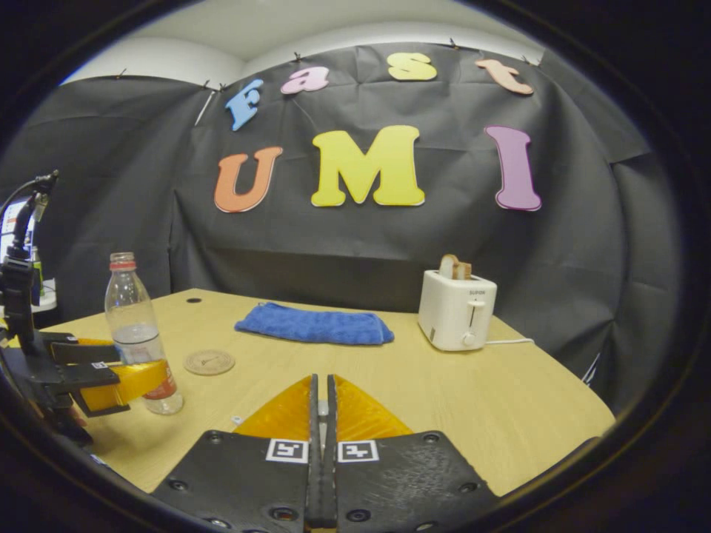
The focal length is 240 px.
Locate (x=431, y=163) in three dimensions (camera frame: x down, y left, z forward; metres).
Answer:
(-0.337, -0.227, 0.599)

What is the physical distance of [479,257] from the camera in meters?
0.601

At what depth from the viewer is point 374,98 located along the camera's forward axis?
0.632m

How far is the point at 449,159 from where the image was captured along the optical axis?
0.579 meters

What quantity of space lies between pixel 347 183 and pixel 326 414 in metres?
0.700

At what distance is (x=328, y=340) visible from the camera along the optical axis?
470 mm

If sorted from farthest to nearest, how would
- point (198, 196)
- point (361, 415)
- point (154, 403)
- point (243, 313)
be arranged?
point (198, 196), point (243, 313), point (154, 403), point (361, 415)

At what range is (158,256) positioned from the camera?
30.55 inches

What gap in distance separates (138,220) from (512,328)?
1438mm

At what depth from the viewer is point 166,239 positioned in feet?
2.651

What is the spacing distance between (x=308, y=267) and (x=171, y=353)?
1.605 ft

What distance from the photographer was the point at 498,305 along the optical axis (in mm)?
616

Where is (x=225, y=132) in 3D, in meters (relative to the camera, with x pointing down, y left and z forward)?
(-0.722, 0.577, 0.805)

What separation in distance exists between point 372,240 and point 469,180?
349 millimetres

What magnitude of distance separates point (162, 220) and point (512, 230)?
52.36 inches

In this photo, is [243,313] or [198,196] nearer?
[243,313]

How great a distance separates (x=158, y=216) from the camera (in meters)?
0.756

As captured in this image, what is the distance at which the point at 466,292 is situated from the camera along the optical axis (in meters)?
0.414

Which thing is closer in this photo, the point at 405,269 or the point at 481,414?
the point at 481,414

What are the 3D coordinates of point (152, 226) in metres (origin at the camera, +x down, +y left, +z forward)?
(-0.216, 0.879, 0.737)

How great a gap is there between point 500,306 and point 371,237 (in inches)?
18.20

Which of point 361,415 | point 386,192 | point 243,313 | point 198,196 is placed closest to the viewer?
point 361,415

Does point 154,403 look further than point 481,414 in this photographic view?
No
